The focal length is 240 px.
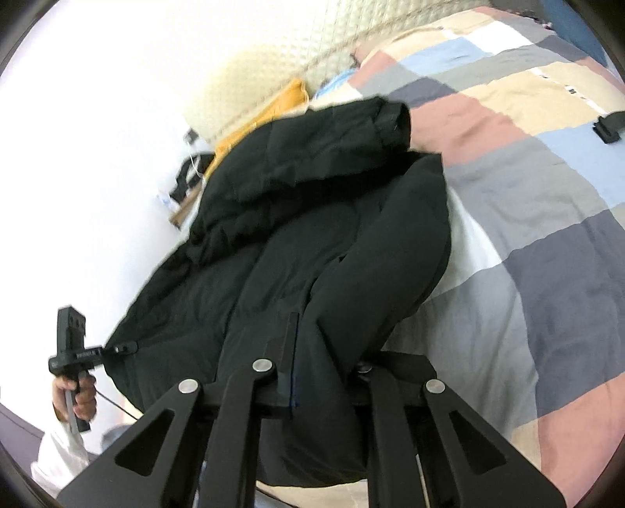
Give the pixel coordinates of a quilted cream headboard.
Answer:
[332,51]

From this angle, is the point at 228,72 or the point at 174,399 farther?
the point at 228,72

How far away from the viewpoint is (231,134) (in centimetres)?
113.3

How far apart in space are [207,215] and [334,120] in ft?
0.827

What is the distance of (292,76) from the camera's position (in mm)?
880

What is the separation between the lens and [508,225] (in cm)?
17.8

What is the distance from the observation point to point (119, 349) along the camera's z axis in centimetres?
27.2

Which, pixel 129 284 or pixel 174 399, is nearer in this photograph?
pixel 174 399

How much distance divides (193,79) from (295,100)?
0.650 m

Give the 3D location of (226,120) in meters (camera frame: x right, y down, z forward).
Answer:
(-0.456, -0.751, 1.108)

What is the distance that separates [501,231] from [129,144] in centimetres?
193.7

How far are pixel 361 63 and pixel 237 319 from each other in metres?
0.967

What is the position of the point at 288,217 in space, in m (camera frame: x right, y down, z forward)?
(-0.030, -0.059, 0.346)

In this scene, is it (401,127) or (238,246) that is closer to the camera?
(401,127)

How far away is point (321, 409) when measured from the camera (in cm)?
6.8

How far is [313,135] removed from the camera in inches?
11.60

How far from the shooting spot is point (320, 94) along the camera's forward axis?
806 mm

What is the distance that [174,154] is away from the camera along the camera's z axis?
145.8 centimetres
